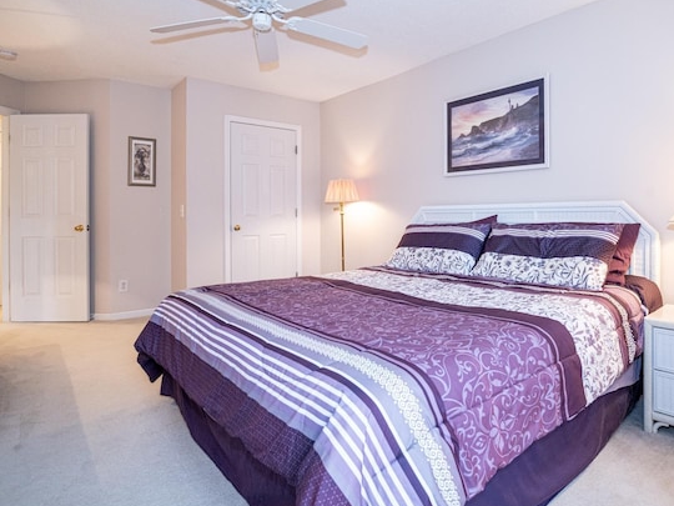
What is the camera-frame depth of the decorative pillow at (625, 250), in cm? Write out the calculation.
Opposite edges: (630, 223), (614, 284)
Physical size parallel to the image plane ≈ 36.8 cm
Size in pixels = sqrt((630 - 614)^2 + (284 - 223)^2) = 63 px
Focal length ≈ 440 px
Depth = focal length * physical size / size in pixels = 440 * 36.8 / 63 = 257.0 cm
